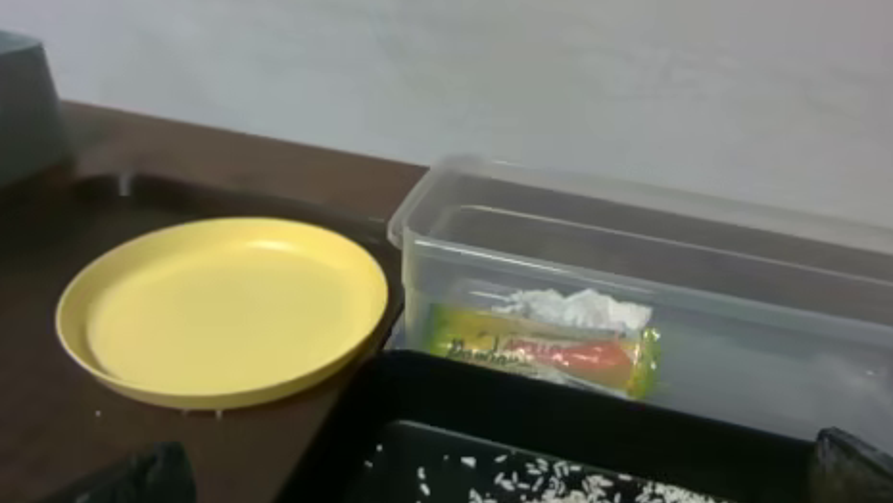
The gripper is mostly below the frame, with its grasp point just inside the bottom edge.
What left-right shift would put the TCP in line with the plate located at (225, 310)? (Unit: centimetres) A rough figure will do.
left: 16 centimetres
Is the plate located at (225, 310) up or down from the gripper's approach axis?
down
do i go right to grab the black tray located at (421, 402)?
no
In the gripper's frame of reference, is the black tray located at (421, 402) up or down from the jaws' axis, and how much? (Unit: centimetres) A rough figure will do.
down: 13 centimetres
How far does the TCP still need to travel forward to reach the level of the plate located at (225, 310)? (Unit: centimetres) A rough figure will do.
27 centimetres
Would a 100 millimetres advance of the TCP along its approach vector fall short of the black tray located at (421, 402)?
yes
